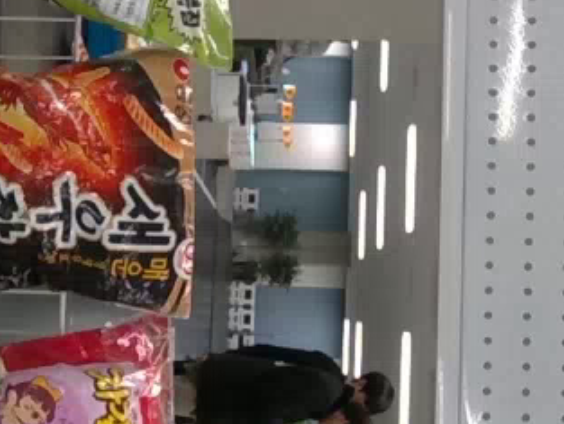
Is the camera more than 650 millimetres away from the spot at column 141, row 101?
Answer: no
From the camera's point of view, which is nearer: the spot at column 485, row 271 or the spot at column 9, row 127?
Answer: the spot at column 9, row 127
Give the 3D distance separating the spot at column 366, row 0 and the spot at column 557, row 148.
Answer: 1584 millimetres
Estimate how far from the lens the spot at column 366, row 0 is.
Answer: 1967 millimetres
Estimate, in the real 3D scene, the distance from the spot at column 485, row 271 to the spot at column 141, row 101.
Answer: 240 millimetres
